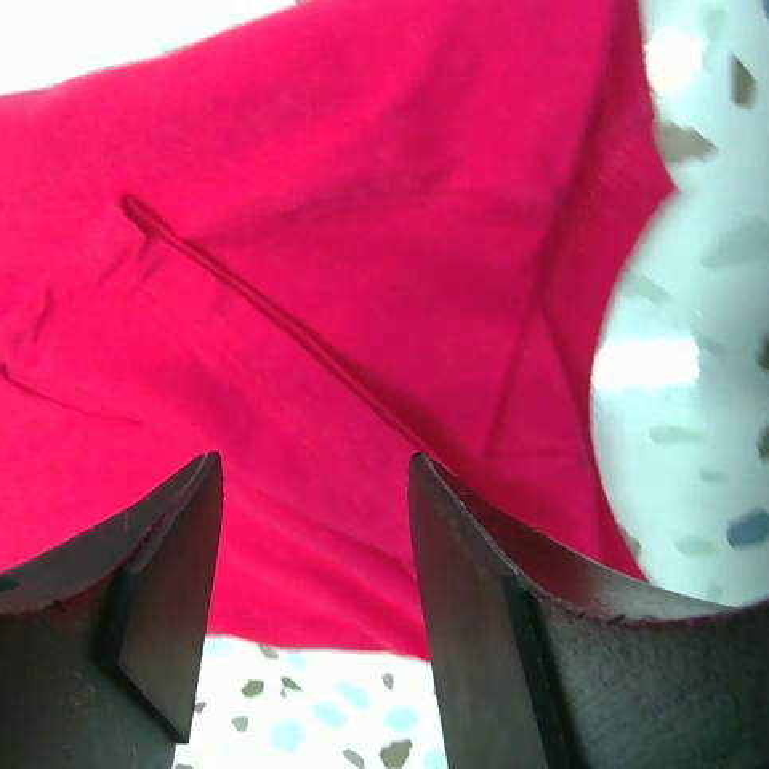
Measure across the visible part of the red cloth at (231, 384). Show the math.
Actual size ≈ 22.4 cm
Edges: (231, 32), (231, 632)
Size in the image = 632 − 32 = 600 px
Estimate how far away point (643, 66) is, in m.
0.171
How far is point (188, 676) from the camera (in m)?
0.111
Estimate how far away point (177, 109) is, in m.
0.193
